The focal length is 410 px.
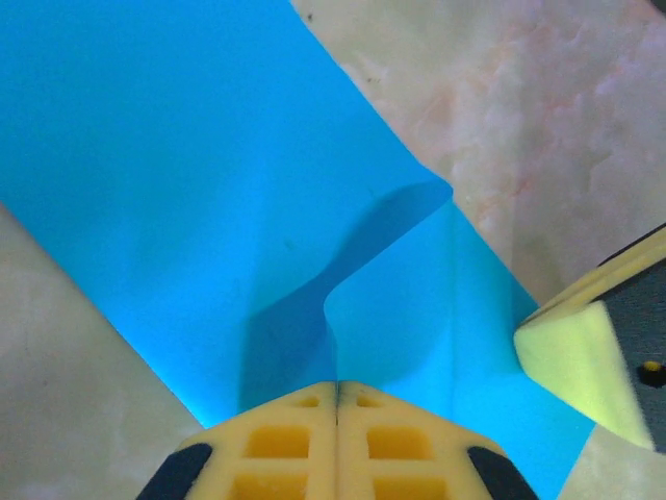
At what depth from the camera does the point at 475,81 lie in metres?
0.15

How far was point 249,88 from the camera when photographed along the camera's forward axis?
4.62 inches

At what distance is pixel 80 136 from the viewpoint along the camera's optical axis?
0.10 meters

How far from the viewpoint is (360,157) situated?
126mm

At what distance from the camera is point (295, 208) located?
115 millimetres

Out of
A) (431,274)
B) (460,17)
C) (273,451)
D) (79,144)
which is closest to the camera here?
(273,451)

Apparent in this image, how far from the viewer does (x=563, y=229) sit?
14.9cm

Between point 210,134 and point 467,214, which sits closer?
point 210,134

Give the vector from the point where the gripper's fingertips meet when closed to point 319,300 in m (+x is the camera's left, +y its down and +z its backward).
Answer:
(0.005, -0.016, -0.016)

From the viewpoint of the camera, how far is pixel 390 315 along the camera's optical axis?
0.383ft

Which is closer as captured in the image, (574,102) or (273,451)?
(273,451)

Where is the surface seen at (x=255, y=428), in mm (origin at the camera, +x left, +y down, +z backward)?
(14, 31, -71)

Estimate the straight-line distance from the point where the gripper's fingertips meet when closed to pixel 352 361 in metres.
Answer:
0.01

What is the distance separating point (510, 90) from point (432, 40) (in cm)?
3.6

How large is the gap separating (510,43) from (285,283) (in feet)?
0.45

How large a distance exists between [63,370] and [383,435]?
0.231ft

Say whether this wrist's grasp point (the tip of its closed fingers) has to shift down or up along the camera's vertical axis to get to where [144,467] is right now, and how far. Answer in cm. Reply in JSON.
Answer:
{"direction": "down", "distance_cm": 1.8}

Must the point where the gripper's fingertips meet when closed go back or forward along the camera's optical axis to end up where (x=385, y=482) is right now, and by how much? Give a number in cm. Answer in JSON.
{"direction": "back", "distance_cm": 3.7}

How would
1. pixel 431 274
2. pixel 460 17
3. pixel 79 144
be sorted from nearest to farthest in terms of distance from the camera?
1. pixel 79 144
2. pixel 431 274
3. pixel 460 17

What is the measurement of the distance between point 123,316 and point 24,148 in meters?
0.04

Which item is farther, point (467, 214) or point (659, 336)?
point (467, 214)

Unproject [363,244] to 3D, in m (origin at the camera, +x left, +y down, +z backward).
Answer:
(-0.009, -0.002, -0.120)

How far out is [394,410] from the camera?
0.248 feet

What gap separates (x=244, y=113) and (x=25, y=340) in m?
0.08

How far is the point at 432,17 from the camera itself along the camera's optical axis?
0.15 metres

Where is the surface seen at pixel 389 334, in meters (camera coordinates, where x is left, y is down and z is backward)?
(-0.016, 0.024, -0.115)

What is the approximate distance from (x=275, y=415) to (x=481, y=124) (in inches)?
4.87
